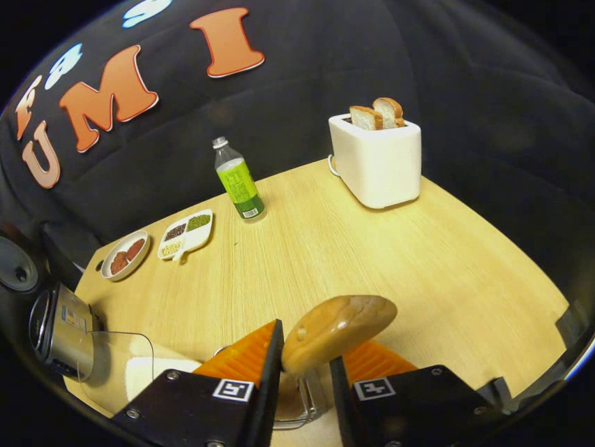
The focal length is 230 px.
(1) Can you tell how far the point at 146,121 is from the camera (cm)? Number only.
Solution: 47.9
(2) Can you tell how far the point at 155,106 is from the camera (cm)? Number only.
Solution: 45.7
(3) Can you tell how far the point at 348,330 is from the camera (cm)? Number only.
Solution: 8.2
(4) Can you tell how far the point at 134,142 is from the camera (cm)? Number only.
Solution: 50.9
(5) Can you tell how far the point at 148,147 is from the camera (cm)? Number only.
Solution: 53.4
